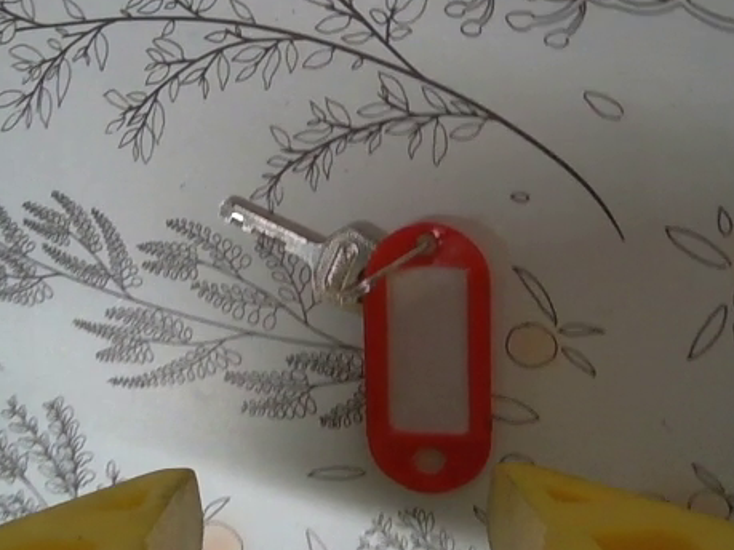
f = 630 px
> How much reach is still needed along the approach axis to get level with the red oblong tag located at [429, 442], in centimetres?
approximately 1.8 cm
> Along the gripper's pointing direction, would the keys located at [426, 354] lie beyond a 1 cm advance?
yep
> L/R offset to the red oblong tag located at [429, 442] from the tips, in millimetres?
15 mm right
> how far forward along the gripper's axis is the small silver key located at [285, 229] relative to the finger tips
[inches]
approximately 1.5 in
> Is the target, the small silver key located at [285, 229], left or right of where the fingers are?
left
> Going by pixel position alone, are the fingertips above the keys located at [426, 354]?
nope
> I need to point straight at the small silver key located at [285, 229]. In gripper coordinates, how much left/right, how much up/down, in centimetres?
1.0 cm left, 2.8 cm up
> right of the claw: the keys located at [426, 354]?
yep
